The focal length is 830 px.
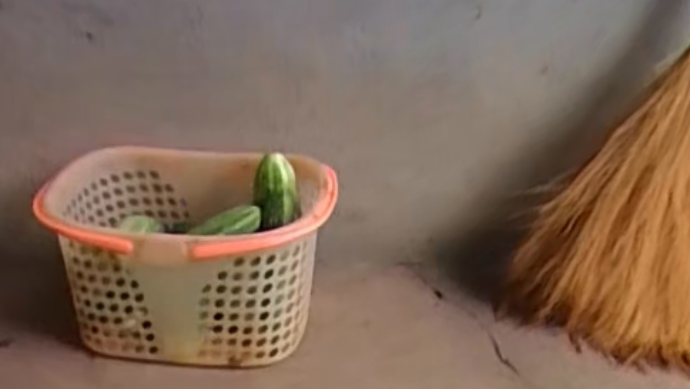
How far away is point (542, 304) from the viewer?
4.254ft

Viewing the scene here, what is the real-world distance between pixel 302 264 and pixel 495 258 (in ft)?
1.199

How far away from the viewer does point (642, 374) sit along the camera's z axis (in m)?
1.195

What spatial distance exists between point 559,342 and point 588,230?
0.176m

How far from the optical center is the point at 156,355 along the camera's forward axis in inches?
46.33

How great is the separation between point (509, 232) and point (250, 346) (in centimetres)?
45.6

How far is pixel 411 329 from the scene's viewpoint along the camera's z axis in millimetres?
1285

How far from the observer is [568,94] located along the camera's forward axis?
1.461 metres

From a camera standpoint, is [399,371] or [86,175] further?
[86,175]

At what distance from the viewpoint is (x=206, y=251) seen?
1.066m

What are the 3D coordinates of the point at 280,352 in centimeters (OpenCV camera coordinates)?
(-9.3, 22.6, 118.3)

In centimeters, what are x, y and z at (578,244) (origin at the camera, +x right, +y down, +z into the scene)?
(35.6, 7.6, 128.1)

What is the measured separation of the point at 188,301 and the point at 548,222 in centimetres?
56.1

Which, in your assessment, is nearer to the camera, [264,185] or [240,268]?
[240,268]

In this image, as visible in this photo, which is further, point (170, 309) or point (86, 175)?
point (86, 175)

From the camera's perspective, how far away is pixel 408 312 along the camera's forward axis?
1331mm

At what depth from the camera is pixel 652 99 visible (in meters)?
1.260

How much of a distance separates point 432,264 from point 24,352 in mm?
664

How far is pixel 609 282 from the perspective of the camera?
4.197 feet

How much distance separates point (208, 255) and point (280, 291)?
0.390 feet

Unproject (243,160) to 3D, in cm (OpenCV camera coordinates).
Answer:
(-15.9, -5.3, 128.9)
